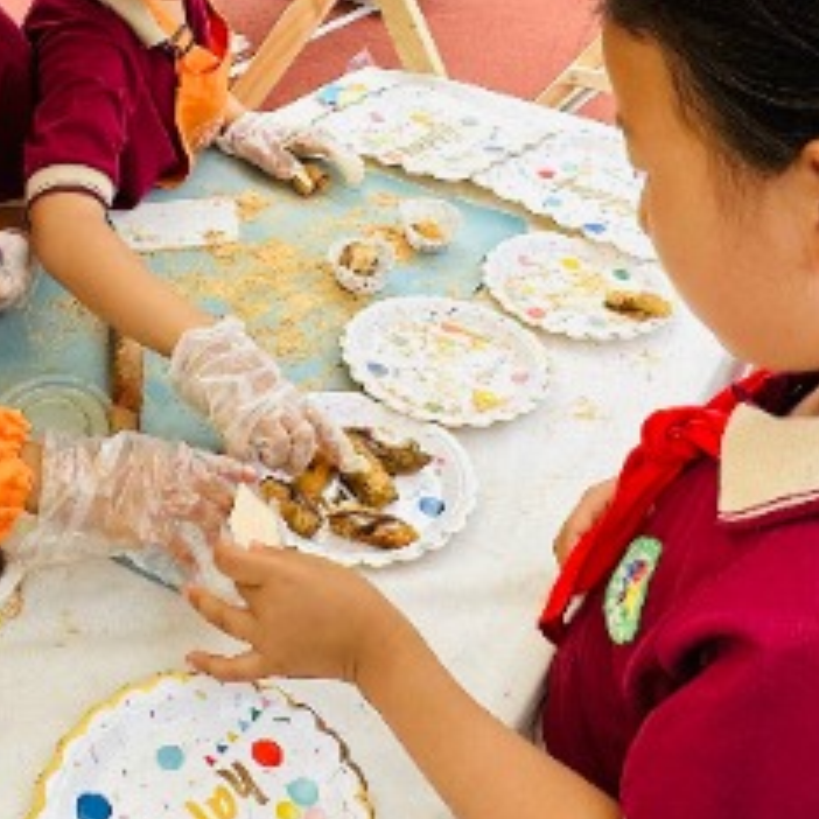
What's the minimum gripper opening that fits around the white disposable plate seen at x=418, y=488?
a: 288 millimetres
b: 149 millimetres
b
